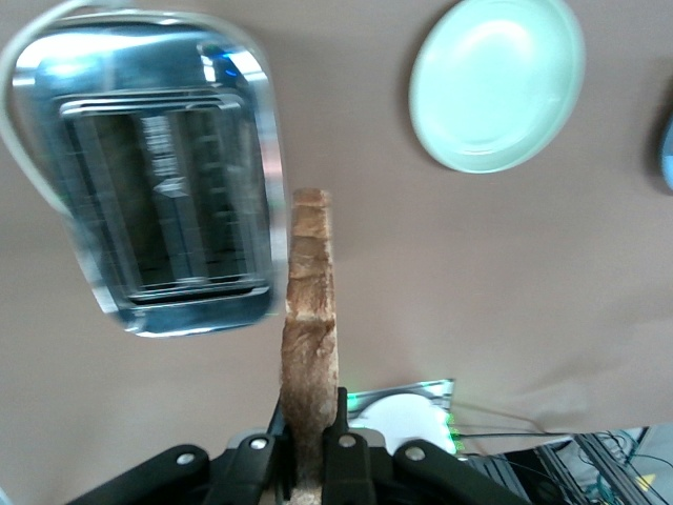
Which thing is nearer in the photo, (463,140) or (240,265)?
(240,265)

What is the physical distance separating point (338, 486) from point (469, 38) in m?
0.474

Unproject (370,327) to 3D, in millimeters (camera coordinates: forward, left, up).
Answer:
(631, -48, -109)

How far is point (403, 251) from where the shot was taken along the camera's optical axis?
22.53 inches

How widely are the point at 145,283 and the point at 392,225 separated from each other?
1.068 ft

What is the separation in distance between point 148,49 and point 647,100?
23.28 inches

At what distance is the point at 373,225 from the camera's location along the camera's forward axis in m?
0.544

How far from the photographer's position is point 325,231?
0.165m

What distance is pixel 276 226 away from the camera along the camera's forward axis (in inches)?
12.87

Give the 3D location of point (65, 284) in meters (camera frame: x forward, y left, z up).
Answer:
(0.506, 0.343, -0.034)

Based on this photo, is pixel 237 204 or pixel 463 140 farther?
pixel 463 140

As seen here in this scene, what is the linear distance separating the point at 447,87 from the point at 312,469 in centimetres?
44.4

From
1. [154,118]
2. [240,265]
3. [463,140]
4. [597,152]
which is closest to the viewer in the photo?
[154,118]

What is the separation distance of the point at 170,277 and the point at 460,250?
0.406 metres

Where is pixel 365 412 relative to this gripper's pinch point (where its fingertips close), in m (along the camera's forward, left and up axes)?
(0.561, -0.056, -0.215)

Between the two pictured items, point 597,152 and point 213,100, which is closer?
point 213,100

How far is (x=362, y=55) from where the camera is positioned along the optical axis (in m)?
0.438

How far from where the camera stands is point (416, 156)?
50.7 centimetres

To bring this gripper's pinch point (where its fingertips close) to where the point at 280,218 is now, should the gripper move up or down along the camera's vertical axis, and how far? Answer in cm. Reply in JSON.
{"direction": "up", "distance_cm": 9.3}

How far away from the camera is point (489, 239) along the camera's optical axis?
0.589m

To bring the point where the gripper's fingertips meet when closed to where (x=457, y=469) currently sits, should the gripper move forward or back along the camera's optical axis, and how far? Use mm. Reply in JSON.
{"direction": "back", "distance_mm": 62}

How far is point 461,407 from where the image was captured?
773 mm

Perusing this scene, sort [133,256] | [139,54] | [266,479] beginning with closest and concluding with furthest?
[266,479]
[139,54]
[133,256]

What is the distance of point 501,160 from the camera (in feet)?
1.675

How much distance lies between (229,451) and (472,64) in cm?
47.0

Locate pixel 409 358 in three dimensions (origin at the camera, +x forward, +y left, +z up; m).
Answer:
(0.681, -0.117, -0.169)

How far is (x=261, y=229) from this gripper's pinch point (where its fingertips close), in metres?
0.189
